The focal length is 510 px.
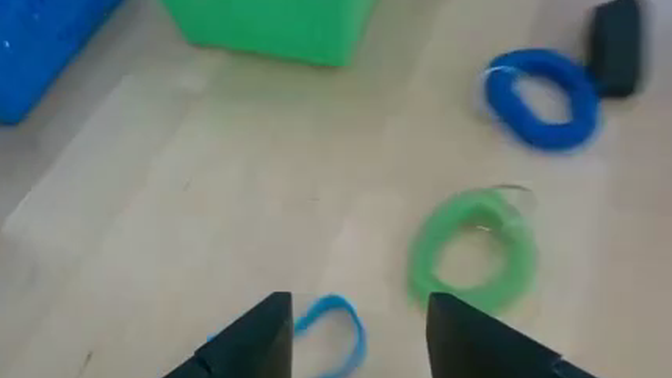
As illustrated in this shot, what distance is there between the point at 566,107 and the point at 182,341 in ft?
0.636

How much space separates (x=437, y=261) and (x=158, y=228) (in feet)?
0.378

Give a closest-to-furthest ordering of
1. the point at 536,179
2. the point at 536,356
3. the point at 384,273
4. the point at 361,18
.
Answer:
the point at 536,356 < the point at 384,273 < the point at 536,179 < the point at 361,18

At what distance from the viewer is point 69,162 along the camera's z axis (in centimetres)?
23.3

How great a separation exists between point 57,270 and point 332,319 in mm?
116

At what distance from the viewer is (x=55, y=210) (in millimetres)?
218

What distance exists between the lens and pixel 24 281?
0.198m

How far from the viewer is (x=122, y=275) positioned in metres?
0.198

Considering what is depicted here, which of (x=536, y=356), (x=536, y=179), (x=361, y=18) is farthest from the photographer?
(x=361, y=18)

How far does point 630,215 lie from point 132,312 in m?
0.199

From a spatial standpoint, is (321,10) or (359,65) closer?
(321,10)

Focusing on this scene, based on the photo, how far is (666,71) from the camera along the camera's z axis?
0.249 metres

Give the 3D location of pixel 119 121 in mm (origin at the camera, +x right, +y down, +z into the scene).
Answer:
(-107, -33, 247)

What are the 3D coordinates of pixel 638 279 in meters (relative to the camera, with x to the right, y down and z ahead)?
(0.111, 0.034, 0.188)

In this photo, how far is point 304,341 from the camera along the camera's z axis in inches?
7.08

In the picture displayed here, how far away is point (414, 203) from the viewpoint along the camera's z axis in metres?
0.212

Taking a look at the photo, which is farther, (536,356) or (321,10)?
(321,10)

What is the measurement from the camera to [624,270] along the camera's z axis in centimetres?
19.1

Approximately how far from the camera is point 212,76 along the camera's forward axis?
0.262m

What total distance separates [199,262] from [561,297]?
13.8 centimetres

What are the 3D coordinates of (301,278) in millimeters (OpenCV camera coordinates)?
(-14, 35, 194)

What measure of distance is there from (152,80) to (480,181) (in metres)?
0.170
